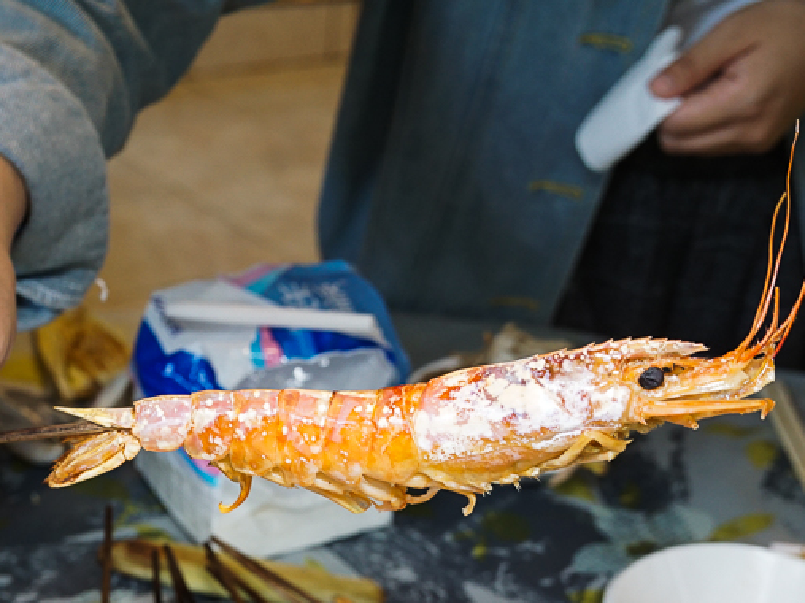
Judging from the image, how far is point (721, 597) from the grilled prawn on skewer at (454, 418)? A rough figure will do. About 176 millimetres
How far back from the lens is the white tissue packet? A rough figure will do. About 606 millimetres
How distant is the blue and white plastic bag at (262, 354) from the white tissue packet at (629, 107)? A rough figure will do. About 230 millimetres
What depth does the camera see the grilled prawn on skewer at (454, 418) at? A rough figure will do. About 355 millimetres
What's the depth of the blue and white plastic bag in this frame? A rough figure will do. About 487 millimetres
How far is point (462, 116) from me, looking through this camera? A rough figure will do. About 677 millimetres
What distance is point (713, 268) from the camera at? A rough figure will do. About 699 millimetres
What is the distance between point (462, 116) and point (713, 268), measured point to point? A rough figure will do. About 156 millimetres
